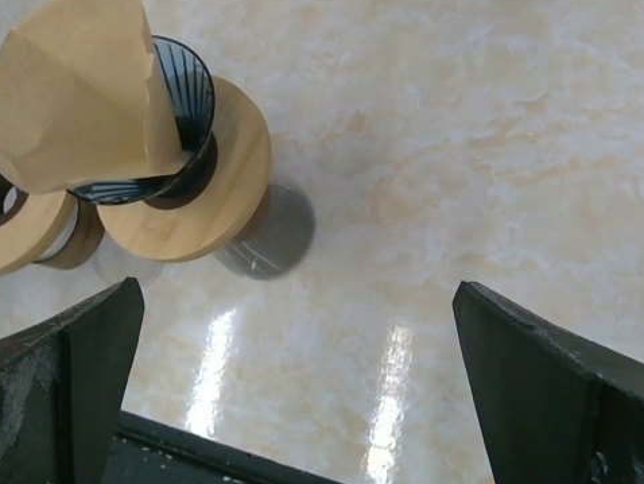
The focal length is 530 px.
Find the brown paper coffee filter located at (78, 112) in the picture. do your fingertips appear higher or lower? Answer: Lower.
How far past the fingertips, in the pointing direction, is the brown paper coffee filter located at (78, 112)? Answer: 4.0 in.
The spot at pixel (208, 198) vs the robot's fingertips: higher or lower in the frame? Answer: Higher.
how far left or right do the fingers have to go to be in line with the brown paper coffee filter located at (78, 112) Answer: Left by 3.8 in.
